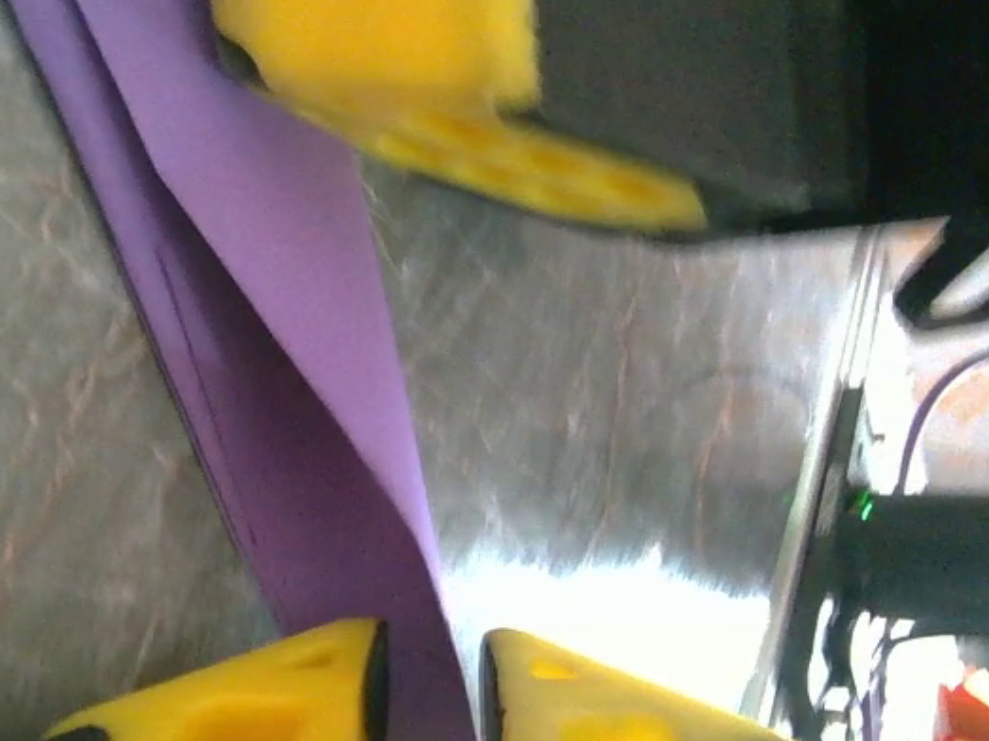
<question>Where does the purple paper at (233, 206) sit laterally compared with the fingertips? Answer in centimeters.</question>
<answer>left by 2.4 centimeters</answer>
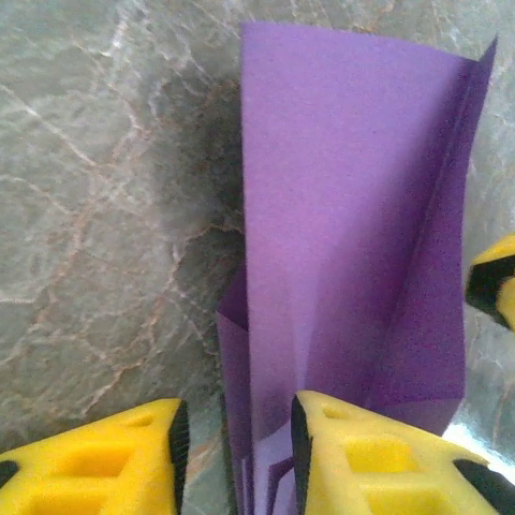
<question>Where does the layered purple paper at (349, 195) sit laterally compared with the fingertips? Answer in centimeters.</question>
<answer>right by 2.8 centimeters</answer>
